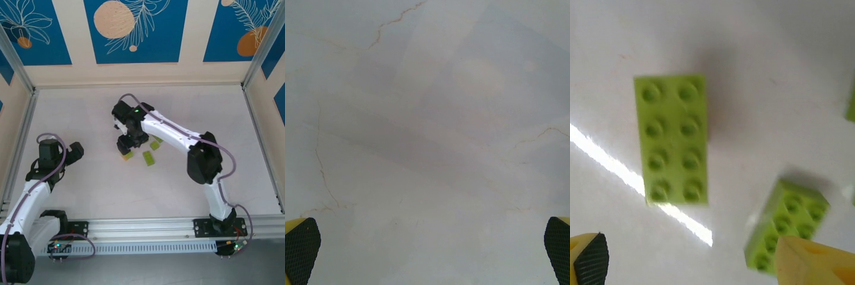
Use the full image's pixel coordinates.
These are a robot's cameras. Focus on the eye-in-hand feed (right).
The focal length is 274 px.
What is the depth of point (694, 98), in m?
0.120
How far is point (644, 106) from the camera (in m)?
0.121
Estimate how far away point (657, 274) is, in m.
0.221
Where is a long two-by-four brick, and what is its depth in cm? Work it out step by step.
Pixel: (671, 140)
Endpoints: (669, 75), (675, 203)
Span in pixels = √((675 - 669)² + (203 - 75)²) = 128 px
Real span ≈ 6.0 cm
Depth = focal length × real span / span in pixels = 274 × 6.0 / 128 = 12.8 cm
